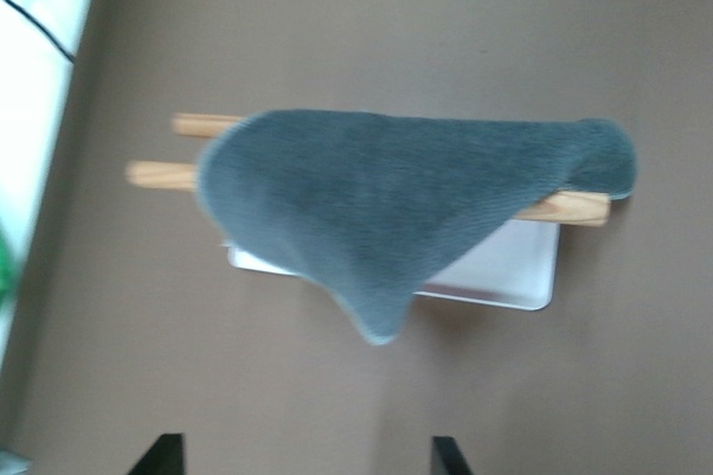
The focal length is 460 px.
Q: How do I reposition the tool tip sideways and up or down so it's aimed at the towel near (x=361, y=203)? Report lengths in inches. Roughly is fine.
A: Move 1 inch right and 4 inches up.
